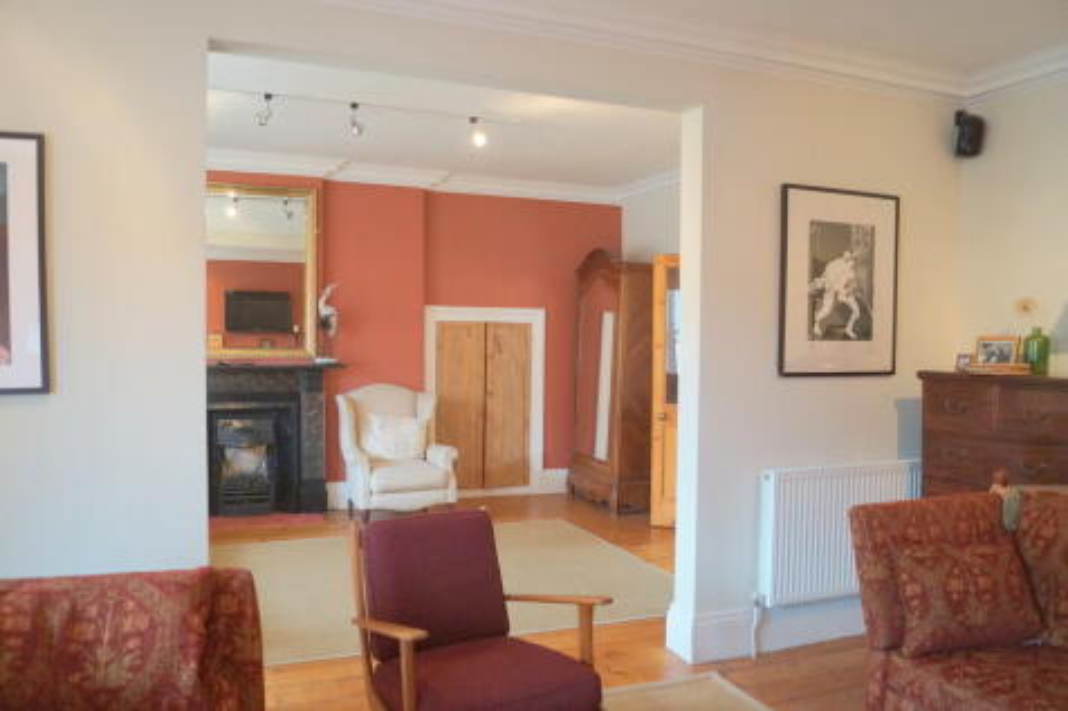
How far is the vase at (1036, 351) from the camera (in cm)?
320.1
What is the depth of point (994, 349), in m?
3.334
